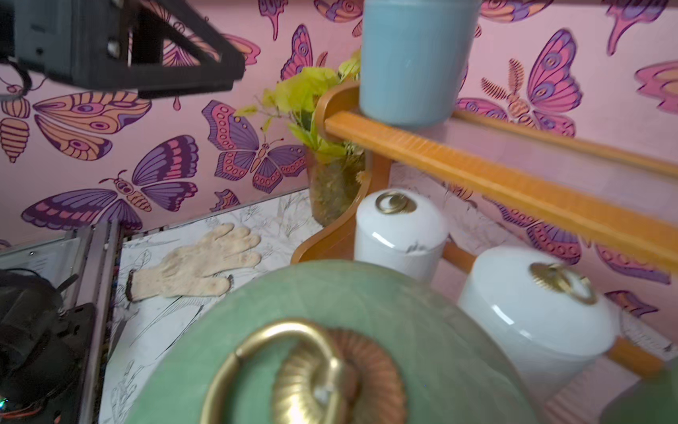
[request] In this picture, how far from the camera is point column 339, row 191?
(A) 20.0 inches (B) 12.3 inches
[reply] A
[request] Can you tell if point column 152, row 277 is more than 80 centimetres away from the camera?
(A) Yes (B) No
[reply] B
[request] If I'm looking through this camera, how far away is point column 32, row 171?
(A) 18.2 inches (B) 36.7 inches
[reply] A
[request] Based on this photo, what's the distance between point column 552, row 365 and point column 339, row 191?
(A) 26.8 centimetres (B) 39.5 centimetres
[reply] B
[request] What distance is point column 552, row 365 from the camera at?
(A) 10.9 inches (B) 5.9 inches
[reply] B
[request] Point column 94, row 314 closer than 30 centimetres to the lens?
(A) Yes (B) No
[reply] B
